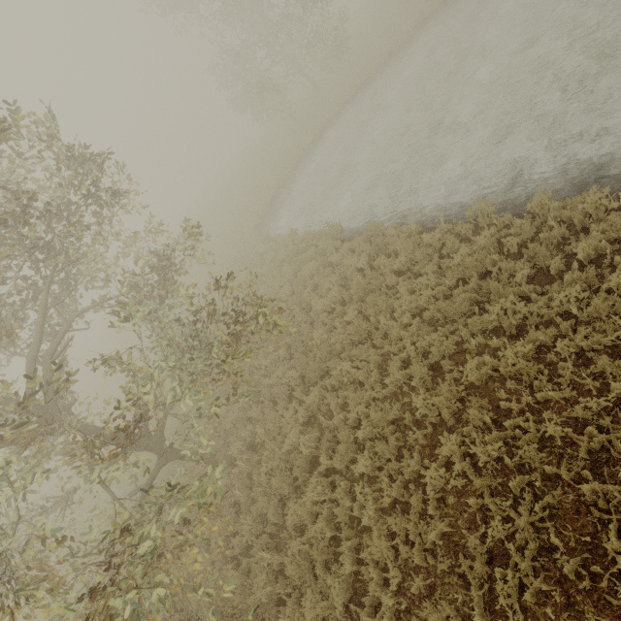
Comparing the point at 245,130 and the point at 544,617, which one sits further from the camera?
the point at 245,130

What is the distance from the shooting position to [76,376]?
32250mm

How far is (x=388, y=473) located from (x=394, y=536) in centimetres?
105

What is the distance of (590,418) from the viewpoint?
4.80 metres

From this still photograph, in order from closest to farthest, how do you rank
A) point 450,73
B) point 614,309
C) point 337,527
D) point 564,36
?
point 614,309, point 337,527, point 564,36, point 450,73

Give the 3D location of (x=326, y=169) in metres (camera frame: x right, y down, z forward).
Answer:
(0.95, -8.36, 18.39)

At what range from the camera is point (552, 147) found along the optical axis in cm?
847

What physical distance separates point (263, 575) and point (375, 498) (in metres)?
3.03

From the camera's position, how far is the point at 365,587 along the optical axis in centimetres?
569

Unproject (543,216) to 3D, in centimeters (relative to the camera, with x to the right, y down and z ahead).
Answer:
(537, -216, 715)

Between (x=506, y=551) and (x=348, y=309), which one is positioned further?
(x=348, y=309)

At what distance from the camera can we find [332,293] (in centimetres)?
1026

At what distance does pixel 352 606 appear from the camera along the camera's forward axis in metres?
5.43

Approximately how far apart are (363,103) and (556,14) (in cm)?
1053

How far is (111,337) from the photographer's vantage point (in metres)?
30.9

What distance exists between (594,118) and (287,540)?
13.1m

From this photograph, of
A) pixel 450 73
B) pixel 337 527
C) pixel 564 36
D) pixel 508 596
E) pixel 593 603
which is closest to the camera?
pixel 593 603

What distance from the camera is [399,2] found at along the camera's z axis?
25453mm

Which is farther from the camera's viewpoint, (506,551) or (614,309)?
(614,309)

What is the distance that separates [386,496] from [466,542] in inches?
56.9

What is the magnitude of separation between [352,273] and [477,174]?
495 cm

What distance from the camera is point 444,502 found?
5574mm
